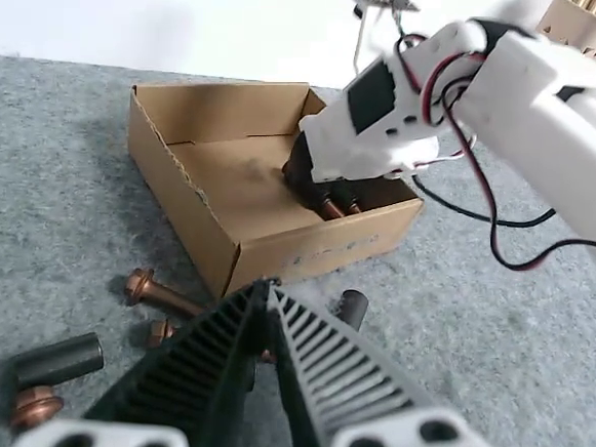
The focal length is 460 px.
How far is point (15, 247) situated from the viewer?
0.25m

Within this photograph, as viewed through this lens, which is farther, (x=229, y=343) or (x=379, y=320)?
(x=379, y=320)

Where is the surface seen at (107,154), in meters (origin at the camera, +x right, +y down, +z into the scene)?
(-0.135, -0.049, 0.326)

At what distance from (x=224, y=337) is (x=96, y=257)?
185 millimetres

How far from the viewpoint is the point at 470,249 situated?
1.245 feet

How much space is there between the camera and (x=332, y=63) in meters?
0.50

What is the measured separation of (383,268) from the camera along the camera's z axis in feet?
1.09

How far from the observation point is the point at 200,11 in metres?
0.41

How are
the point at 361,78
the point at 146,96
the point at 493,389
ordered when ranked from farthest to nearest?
the point at 146,96, the point at 493,389, the point at 361,78

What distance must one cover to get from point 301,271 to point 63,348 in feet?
0.44

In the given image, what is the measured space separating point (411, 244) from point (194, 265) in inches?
6.80

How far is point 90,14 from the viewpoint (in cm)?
38.0

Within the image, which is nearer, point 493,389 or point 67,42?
point 493,389

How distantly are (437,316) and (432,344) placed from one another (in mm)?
27

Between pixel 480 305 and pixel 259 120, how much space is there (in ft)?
0.73

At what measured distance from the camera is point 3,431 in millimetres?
187

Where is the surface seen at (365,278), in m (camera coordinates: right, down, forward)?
(0.046, 0.038, 0.318)

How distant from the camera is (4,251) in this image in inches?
9.67

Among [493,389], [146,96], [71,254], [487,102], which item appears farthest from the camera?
[146,96]

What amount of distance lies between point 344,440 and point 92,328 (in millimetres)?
192

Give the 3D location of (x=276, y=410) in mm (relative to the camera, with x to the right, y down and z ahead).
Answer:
(-11, 93, 231)

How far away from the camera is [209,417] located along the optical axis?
0.08 metres
